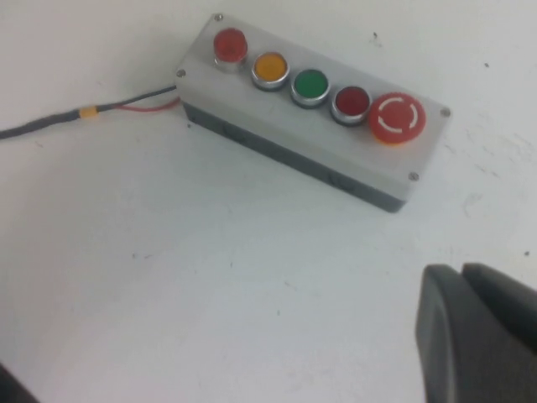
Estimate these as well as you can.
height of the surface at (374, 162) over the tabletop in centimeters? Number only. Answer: 6.7
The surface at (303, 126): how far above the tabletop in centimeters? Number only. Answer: 6.8
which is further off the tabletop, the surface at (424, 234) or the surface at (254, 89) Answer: surface at (254, 89)
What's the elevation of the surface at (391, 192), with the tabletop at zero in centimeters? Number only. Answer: 4.3
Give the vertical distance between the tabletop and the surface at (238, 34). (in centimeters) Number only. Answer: 8.4
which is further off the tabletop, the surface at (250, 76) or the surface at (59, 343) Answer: surface at (250, 76)
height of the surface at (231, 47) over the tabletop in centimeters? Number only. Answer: 8.3
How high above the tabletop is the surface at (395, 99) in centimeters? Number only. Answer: 8.6
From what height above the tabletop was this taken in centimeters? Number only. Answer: 40.0
